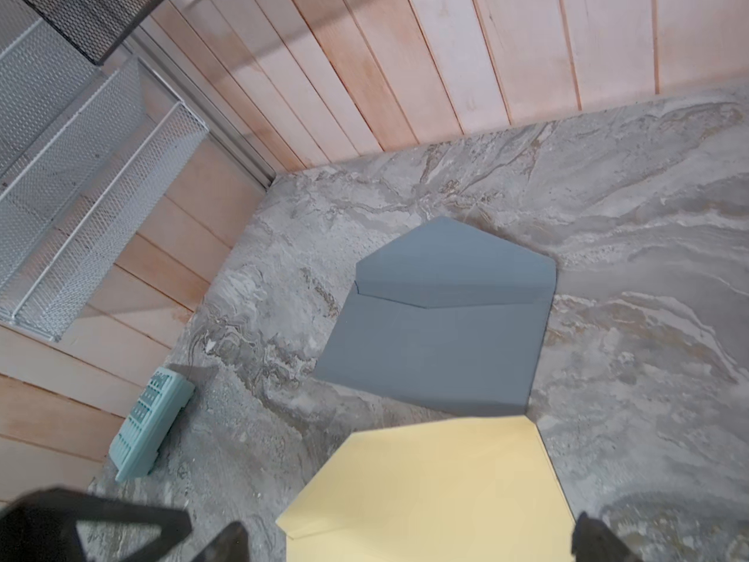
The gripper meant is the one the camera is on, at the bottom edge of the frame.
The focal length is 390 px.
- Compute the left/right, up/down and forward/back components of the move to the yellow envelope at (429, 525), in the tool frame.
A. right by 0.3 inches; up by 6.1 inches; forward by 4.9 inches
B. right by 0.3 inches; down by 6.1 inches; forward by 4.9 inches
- B
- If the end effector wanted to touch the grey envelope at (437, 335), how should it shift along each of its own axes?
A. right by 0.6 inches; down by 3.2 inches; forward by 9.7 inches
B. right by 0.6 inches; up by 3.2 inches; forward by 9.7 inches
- A
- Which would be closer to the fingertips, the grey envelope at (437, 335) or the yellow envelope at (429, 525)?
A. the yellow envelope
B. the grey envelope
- A
